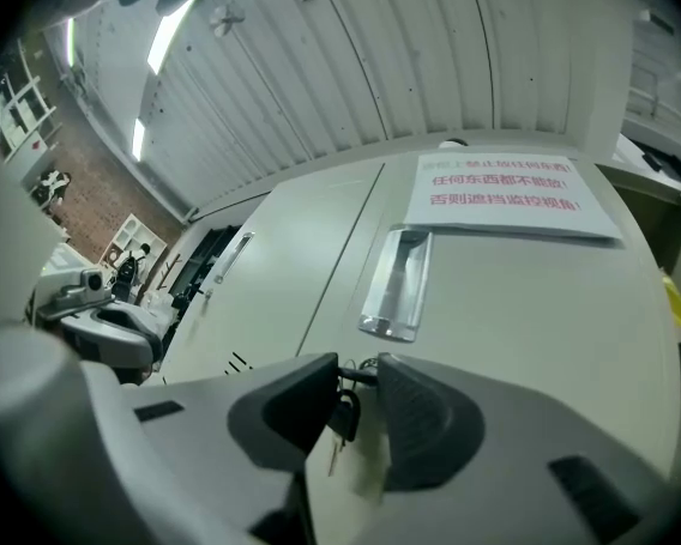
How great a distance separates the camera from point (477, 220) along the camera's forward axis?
0.13 metres

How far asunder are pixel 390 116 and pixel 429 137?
0.30 meters

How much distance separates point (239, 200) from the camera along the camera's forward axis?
2149 mm

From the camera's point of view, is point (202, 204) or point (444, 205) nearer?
point (444, 205)

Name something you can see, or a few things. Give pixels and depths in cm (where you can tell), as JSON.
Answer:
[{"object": "dark key", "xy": [347, 413]}, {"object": "paper notice", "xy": [507, 193], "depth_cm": 12.6}, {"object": "handle", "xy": [398, 283], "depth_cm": 13.6}]

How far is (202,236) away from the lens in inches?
124.21

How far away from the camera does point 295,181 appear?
37.3 cm

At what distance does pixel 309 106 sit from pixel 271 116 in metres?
0.40

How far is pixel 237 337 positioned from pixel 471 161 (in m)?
0.35

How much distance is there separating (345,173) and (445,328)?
0.930 feet

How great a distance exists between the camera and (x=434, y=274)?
0.13 meters

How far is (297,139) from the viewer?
4.394ft

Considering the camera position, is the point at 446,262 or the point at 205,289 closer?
the point at 446,262

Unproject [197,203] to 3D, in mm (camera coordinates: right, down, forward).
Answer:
(-3123, -1451, 3240)

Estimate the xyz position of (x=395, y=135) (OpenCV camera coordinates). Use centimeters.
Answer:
(37.3, -97.2, 105.3)

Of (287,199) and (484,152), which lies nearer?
(484,152)

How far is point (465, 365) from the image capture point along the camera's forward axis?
0.284 ft

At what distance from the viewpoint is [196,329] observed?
9.26 inches
